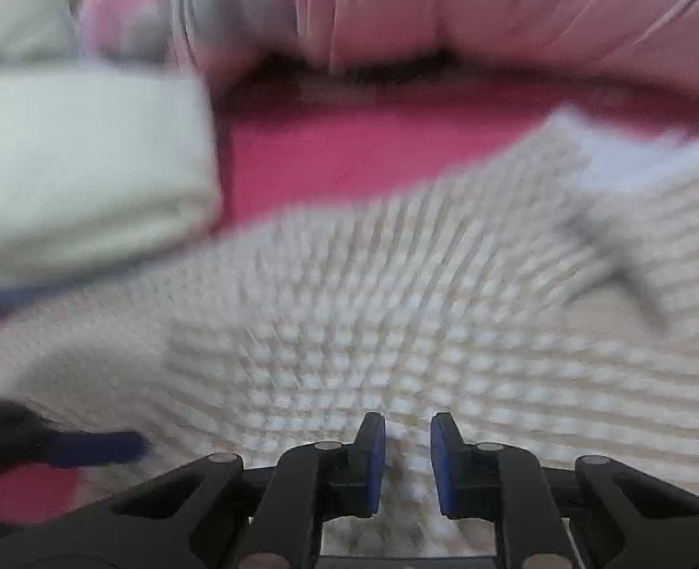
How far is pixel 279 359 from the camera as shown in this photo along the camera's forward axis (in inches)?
9.26

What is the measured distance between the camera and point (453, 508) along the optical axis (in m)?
0.09

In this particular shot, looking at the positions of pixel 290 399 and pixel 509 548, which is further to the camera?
pixel 290 399

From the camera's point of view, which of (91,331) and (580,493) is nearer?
(580,493)

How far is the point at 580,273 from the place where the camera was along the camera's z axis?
8.24 inches

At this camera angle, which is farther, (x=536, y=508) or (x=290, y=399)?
(x=290, y=399)

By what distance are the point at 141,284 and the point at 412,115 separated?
0.25 metres

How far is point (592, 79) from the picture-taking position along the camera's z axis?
0.29m

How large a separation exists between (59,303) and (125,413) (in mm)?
156

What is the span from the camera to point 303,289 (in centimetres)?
26.0

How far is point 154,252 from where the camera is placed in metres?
0.34

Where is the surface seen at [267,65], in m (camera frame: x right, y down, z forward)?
(-0.087, -0.222, 0.455)

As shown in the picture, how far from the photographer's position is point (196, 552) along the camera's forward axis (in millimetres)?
60

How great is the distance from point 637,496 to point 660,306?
14.4 cm

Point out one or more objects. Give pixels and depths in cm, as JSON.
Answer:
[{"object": "checked knit garment", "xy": [525, 331], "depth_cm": 19.6}, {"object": "collar", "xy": [673, 183], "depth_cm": 20.5}]

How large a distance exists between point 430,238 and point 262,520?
21.0 centimetres

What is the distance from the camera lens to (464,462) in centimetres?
9.9

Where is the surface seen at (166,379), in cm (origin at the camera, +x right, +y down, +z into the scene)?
(-10.6, 5.2, 26.2)
